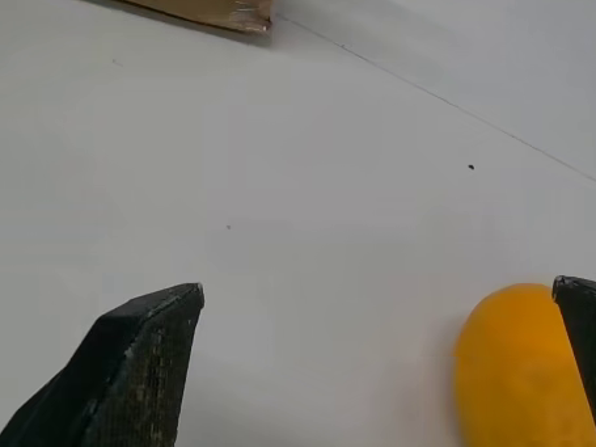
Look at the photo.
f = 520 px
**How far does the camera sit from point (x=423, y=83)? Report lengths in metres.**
0.301 m, roughly.

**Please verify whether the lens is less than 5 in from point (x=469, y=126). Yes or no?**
no

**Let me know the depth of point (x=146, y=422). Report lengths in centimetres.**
About 7.3 cm from the camera.

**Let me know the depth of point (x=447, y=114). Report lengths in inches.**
Somewhere near 11.3 in.

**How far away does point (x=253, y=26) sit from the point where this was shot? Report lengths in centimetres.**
I'd estimate 26.1 cm.

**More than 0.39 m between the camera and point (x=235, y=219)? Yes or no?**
no

